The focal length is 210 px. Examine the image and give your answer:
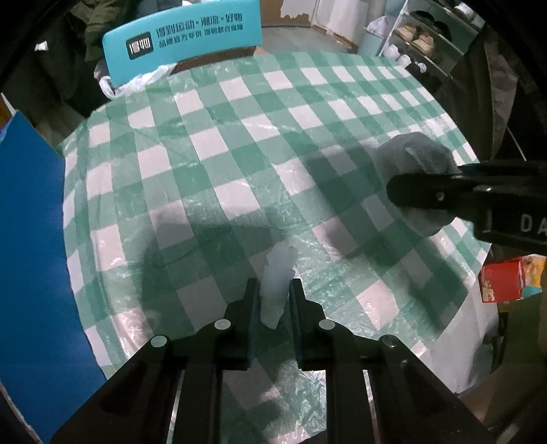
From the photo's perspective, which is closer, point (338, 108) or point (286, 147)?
point (286, 147)

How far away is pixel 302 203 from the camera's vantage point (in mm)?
182

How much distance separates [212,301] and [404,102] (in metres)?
0.40

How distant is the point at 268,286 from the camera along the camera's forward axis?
0.12 meters

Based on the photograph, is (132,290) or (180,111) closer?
(132,290)

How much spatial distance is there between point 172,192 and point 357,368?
174 millimetres

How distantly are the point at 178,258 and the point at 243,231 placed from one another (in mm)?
54

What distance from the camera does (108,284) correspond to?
4.70 inches

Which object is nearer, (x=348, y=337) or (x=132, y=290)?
(x=348, y=337)

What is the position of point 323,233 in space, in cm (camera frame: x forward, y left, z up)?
(17.5, -4.4, -0.3)

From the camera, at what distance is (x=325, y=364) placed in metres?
0.06

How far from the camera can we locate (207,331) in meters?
0.07

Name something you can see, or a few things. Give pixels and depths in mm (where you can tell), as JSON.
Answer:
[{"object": "blue board", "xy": [30, 239]}, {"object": "white wad", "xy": [278, 279], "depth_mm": 124}, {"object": "sock", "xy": [415, 160], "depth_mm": 86}]

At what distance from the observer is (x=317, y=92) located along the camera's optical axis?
0.753 feet

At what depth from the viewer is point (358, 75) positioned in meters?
0.25

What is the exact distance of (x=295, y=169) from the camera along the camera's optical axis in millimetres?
192

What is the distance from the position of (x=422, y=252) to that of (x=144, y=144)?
0.982 feet

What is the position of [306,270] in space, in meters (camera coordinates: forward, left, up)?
(0.162, -0.027, -0.032)
